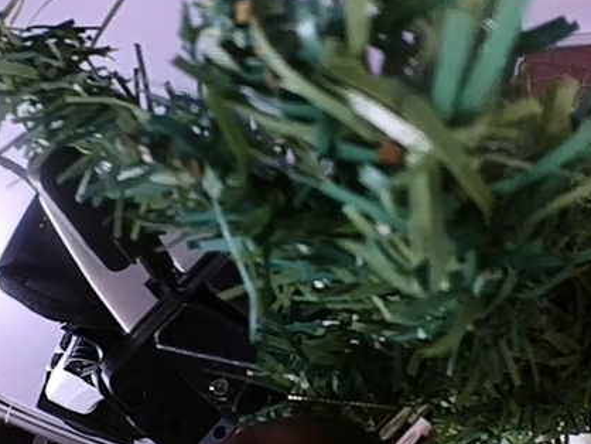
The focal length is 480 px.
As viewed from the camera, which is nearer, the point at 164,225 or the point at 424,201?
the point at 424,201

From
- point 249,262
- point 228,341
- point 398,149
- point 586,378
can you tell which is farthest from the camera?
point 228,341

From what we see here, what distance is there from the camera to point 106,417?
47.2 cm

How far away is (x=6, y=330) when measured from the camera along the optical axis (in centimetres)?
70.8

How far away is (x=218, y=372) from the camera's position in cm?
14.9

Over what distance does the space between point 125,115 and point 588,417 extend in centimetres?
12.8

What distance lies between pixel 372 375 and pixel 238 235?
6.0cm

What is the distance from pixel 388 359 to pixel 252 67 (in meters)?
0.080

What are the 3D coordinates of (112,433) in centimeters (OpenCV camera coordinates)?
(-20.5, 23.6, 47.5)

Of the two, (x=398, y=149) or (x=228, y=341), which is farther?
(x=228, y=341)

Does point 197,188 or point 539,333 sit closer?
point 197,188

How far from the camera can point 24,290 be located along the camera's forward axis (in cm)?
21.8

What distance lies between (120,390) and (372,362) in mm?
94

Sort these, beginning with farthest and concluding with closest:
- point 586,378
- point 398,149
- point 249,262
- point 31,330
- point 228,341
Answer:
1. point 31,330
2. point 228,341
3. point 586,378
4. point 249,262
5. point 398,149

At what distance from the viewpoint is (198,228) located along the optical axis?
6.9 cm

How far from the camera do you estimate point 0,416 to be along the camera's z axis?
707 mm

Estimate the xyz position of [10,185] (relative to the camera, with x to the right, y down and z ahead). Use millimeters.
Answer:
(-447, -58, 664)

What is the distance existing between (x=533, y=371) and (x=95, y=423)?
0.494 meters

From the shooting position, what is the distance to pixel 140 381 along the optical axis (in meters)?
0.154

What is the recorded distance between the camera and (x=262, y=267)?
0.064 m

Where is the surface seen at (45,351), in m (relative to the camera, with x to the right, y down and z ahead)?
(-0.432, 0.222, 0.735)

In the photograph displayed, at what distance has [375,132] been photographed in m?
0.041

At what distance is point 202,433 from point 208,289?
59 millimetres
